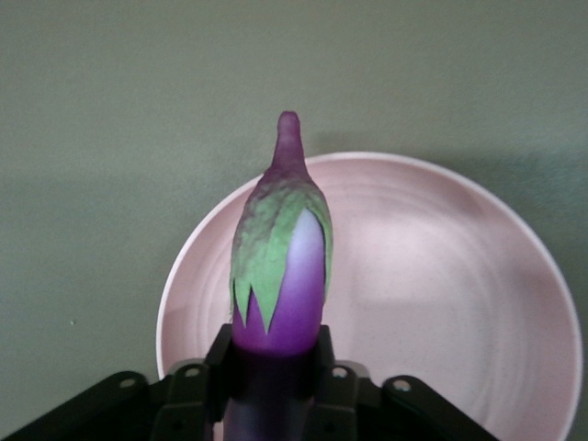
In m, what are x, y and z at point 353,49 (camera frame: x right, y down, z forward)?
(0.028, -0.089, 0.179)

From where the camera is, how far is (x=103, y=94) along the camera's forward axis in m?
0.199

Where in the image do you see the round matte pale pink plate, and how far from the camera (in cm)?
(478, 276), 17.5 cm

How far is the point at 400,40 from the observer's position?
0.577 feet

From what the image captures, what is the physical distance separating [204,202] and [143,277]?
5.8 centimetres

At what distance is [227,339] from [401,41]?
162 mm

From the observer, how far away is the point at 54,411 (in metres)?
0.096

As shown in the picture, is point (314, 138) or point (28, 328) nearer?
point (314, 138)

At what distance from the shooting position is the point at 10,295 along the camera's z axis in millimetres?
221

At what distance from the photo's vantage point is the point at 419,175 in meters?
0.159

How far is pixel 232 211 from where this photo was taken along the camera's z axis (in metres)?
0.173

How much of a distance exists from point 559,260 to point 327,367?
13.8 centimetres

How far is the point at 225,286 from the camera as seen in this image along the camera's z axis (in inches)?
7.52

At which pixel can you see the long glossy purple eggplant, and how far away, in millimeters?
(280, 266), 116 millimeters

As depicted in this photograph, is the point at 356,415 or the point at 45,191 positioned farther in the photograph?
the point at 45,191

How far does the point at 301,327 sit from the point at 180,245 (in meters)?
0.107

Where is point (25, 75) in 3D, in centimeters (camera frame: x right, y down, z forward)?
(-15.6, -8.6, 20.3)

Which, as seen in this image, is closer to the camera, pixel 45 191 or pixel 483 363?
pixel 483 363

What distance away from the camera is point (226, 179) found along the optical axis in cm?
19.5
